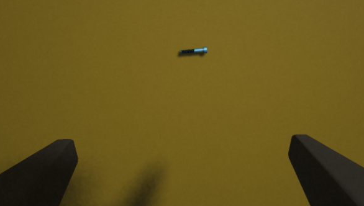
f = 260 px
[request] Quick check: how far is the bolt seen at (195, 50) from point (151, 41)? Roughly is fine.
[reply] 0.03 m.
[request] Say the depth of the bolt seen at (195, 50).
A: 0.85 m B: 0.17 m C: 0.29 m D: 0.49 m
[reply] B
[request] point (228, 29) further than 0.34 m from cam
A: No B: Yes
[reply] A
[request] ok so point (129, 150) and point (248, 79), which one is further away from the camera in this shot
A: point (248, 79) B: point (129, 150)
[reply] B
